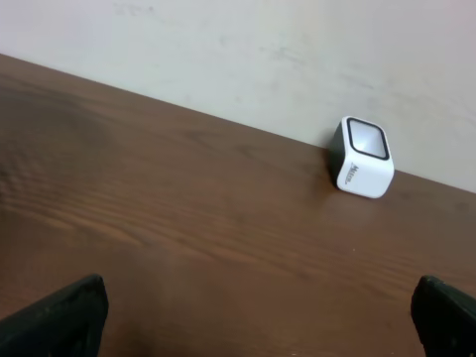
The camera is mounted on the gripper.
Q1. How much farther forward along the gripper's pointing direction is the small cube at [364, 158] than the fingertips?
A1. About 38.3 centimetres.

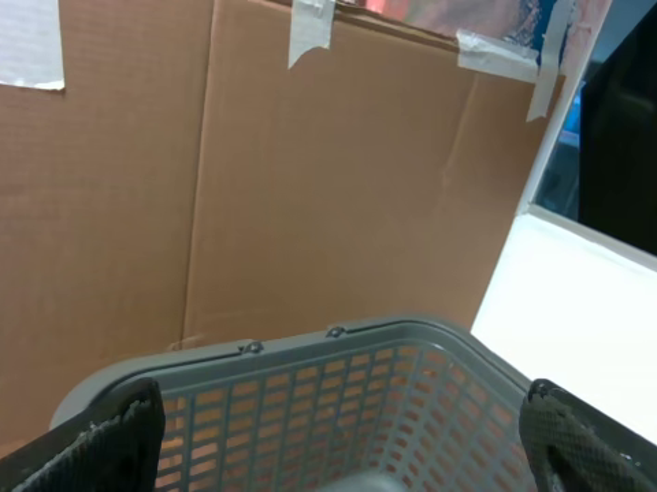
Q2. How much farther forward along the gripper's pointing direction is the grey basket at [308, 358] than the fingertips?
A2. About 29.0 centimetres.

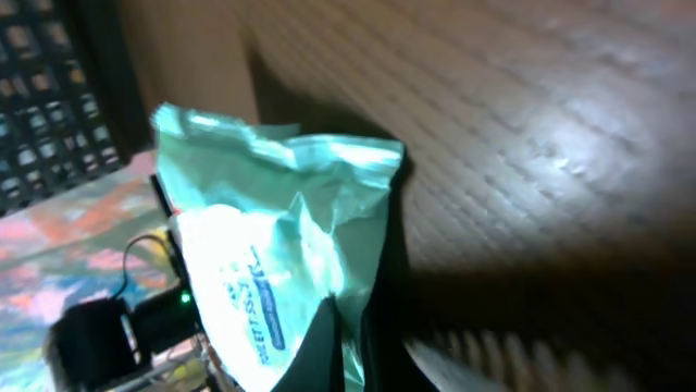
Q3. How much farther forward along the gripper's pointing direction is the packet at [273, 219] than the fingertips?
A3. About 0.7 centimetres.

